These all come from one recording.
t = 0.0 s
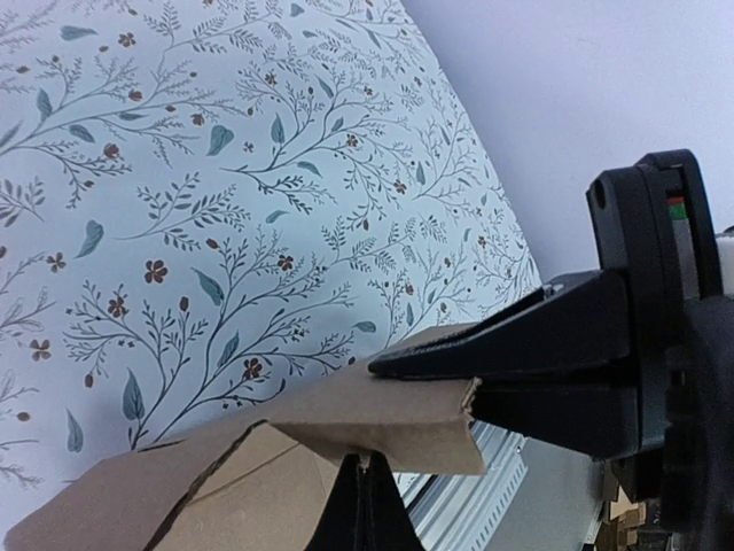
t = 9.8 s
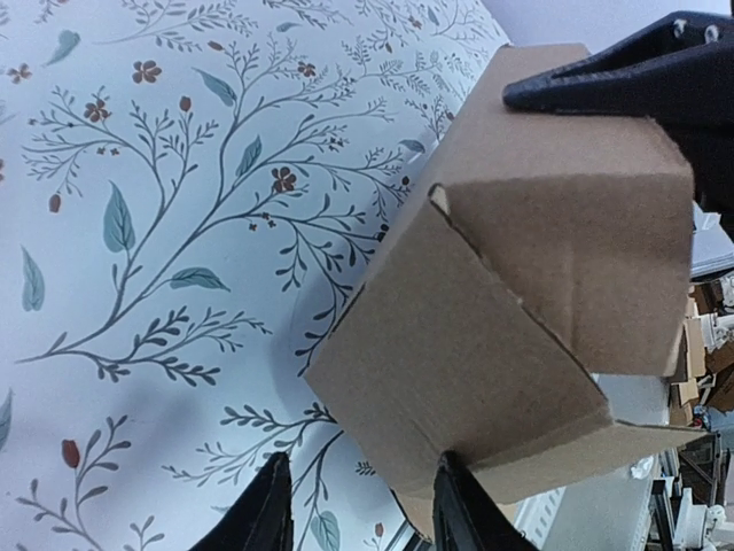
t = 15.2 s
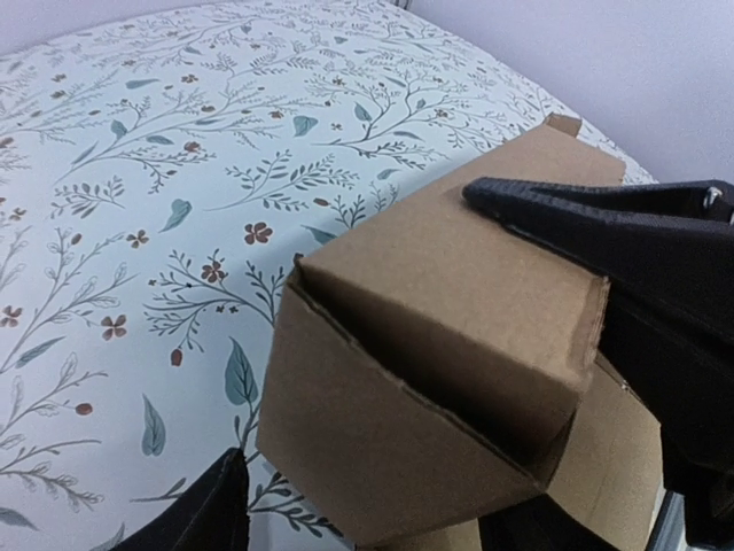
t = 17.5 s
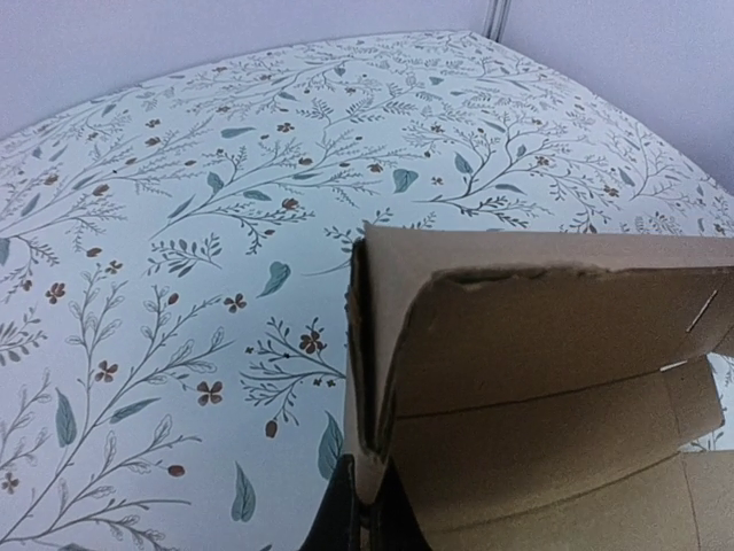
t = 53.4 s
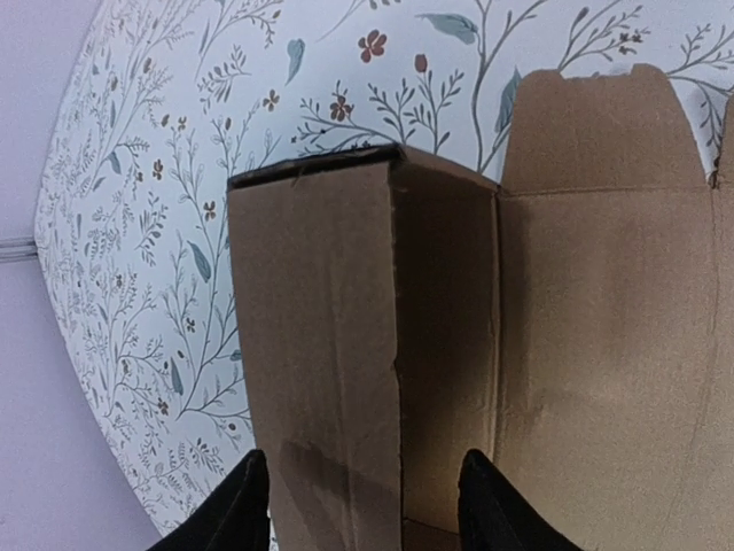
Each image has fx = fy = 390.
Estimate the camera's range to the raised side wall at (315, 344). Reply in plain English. I'd say 8.7 centimeters.
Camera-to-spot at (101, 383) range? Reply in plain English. Its depth is about 39.7 centimeters.
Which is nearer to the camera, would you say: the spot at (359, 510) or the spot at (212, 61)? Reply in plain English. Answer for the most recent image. The spot at (359, 510) sits closer.
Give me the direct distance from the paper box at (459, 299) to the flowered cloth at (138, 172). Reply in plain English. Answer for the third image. Around 23.8 centimeters.
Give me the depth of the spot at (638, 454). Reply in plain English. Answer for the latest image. 12.6 centimeters from the camera.
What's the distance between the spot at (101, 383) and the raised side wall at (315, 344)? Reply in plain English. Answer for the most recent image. Estimated: 45.9 centimeters.
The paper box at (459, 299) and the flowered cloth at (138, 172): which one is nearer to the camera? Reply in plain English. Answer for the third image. Pretty sure it's the paper box.
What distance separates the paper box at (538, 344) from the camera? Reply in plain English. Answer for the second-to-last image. Depth: 13.6 centimeters.
